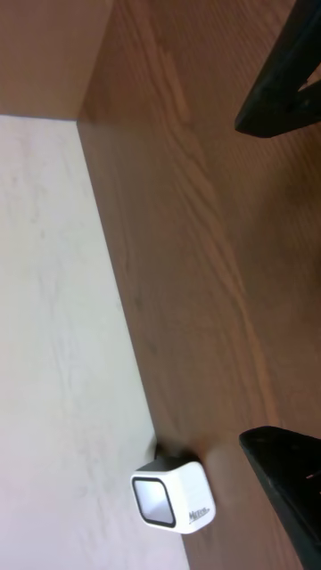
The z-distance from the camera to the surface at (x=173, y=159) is 401mm.
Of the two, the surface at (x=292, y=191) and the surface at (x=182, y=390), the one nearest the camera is the surface at (x=292, y=191).
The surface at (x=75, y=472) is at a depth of 507mm.
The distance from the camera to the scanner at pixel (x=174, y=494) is 427mm.
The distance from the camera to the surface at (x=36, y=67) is 539mm.
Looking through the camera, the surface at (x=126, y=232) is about 562mm away.
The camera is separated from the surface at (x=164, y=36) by 373mm.
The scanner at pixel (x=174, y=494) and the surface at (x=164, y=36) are 638mm apart.
